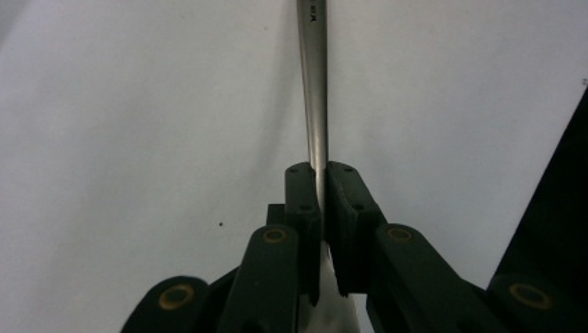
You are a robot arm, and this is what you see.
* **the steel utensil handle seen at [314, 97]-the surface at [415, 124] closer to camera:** The steel utensil handle seen at [314, 97]
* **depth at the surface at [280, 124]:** 13.2 centimetres
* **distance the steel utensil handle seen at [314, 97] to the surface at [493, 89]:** 9.7 centimetres
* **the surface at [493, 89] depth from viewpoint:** 13.8 centimetres
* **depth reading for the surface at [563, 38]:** 14.0 centimetres
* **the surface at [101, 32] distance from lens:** 13.1 centimetres
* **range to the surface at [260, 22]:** 13.3 centimetres
